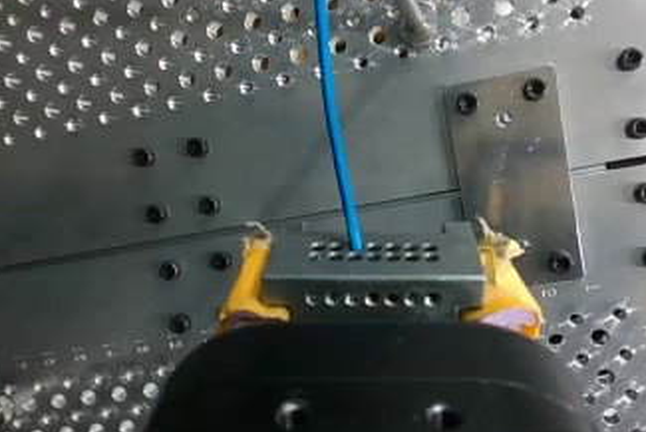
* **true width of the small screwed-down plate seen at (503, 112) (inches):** 2.1
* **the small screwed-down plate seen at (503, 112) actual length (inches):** 4.0
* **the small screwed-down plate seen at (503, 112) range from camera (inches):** 11.6
